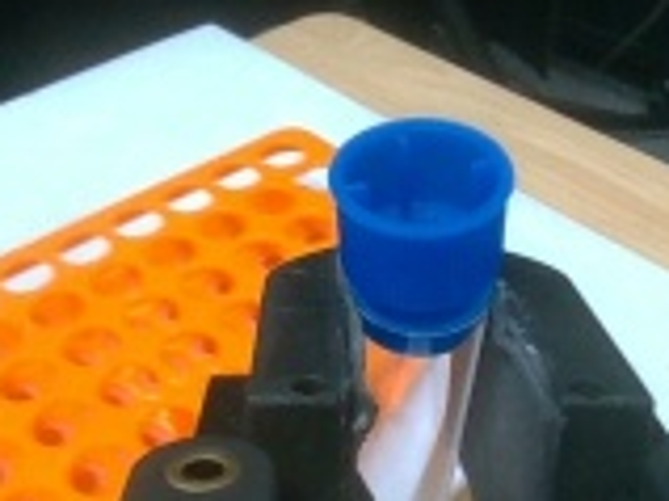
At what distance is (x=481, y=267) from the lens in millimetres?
71

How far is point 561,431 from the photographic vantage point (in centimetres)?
7.2

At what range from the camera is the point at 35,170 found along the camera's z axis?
45.1 cm

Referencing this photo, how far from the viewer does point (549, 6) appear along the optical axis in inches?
58.15

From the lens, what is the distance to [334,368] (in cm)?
7.7

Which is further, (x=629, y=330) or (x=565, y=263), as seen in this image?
(x=565, y=263)

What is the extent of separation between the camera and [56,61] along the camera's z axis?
128.8 centimetres

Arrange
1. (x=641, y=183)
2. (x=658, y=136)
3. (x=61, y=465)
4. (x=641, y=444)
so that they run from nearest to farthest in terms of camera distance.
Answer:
(x=641, y=444) < (x=61, y=465) < (x=641, y=183) < (x=658, y=136)

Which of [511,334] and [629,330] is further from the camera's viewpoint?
[629,330]

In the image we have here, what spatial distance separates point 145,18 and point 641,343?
116.9 cm

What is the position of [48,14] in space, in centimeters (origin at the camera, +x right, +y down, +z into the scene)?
(-39.0, -32.1, 124.7)

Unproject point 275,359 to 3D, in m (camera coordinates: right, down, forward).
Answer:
(-0.005, 0.009, 0.078)

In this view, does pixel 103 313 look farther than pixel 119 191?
No

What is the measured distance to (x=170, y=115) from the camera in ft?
1.602

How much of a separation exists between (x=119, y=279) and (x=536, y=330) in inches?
9.88

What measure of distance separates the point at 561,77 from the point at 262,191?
133.7 cm

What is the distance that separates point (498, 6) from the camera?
5.088 ft

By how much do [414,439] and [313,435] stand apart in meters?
0.015

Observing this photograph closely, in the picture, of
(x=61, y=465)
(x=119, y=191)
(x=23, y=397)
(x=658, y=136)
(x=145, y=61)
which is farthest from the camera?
(x=658, y=136)

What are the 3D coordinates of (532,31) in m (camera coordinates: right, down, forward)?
(0.326, -0.360, 1.526)

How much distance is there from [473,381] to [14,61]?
4.142ft

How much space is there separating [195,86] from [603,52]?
1192 millimetres

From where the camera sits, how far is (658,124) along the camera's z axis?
64.98 inches
